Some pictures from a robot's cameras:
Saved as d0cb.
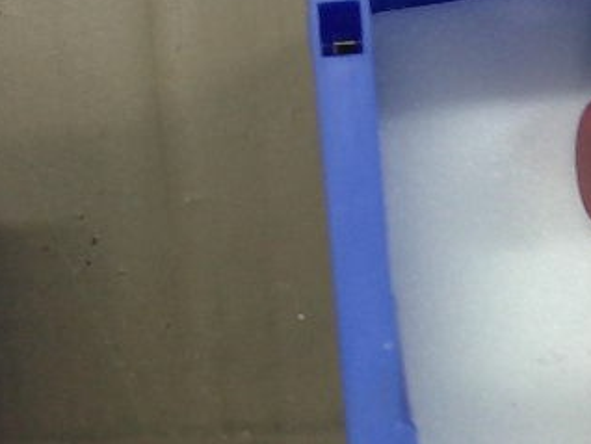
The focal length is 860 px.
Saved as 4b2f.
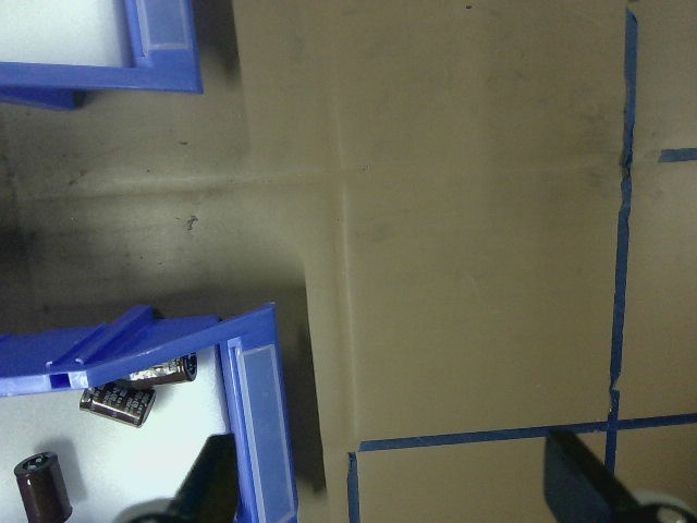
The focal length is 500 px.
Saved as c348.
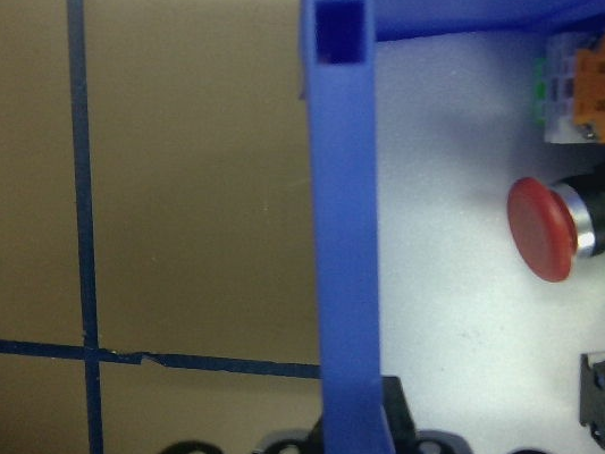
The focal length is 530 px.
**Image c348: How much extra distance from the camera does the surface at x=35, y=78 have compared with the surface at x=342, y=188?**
23.5 cm.

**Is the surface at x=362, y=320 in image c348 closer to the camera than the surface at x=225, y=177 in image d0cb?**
Yes.

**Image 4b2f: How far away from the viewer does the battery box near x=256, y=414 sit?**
35.4 cm.

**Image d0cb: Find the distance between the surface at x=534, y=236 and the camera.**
27.8 cm.

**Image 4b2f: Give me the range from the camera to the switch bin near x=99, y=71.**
29.4 cm.

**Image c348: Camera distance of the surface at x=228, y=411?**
35.9 cm.

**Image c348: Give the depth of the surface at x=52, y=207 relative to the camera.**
34.2 cm.

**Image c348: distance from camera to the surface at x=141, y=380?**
36.2 cm.

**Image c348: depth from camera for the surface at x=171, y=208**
33.4 cm.

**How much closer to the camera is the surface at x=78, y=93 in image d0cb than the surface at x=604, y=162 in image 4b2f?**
10.0 cm.

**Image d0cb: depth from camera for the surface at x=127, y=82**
30.5 cm.

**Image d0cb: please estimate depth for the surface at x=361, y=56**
16.6 cm.

